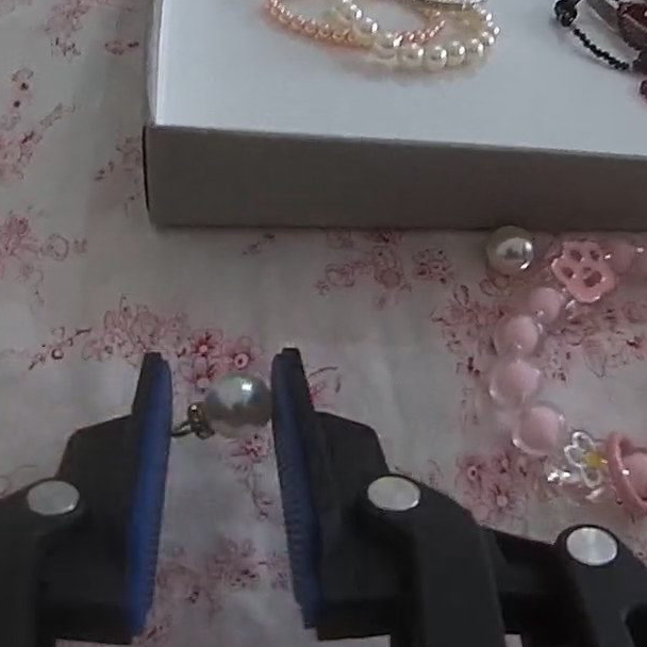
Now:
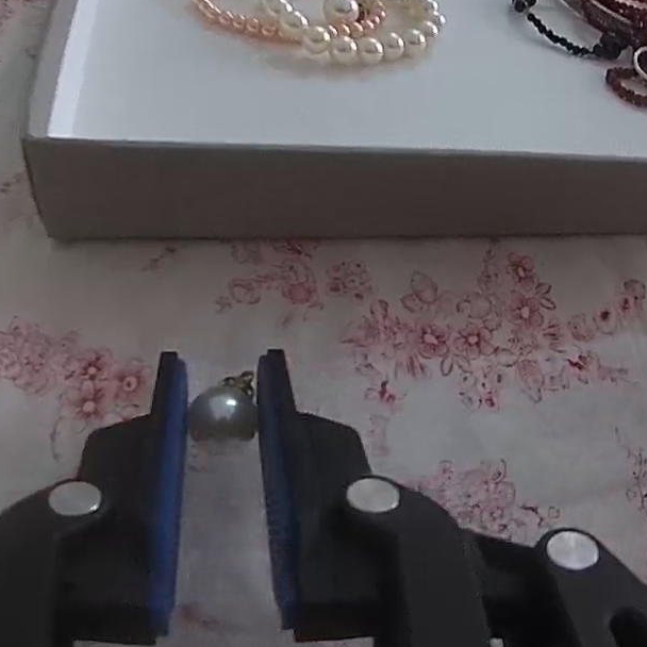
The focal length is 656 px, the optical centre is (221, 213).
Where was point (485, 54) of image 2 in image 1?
[534, 64]
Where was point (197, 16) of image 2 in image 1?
[269, 19]
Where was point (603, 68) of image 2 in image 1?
[639, 80]
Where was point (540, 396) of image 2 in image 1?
[604, 372]
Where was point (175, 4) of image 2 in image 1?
[247, 7]
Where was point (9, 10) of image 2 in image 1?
[83, 5]
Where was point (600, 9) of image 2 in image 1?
[634, 24]
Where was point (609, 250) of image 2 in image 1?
out of view
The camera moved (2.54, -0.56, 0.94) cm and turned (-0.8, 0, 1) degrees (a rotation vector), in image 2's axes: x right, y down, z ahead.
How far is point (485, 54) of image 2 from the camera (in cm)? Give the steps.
In image 1: (534, 64)
Lens distortion: too large to triangulate
Depth ≈ 22.5 cm
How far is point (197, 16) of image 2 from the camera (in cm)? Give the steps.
In image 1: (269, 19)
Lens distortion: too large to triangulate
Depth ≈ 22.9 cm
